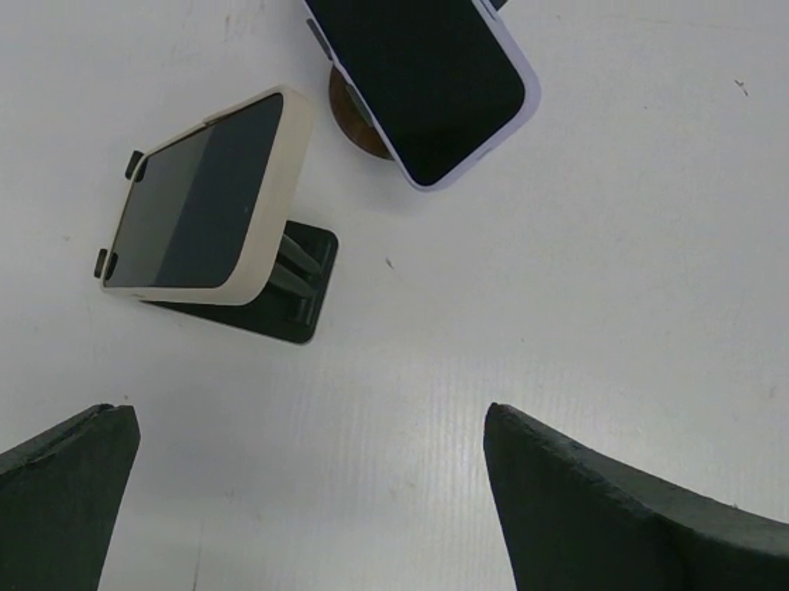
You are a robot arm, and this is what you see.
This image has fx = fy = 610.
Considering only the image's vertical axis, the way the phone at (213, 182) lies from the black stand at (279, 315) is up.
On the horizontal axis of the image, the black stand at (279, 315) is positioned relative to the gripper on the left.
To sit at the horizontal centre of the frame, the phone should move right.
Relative to the black stand at (279, 315), the phone in camera depth is closer.
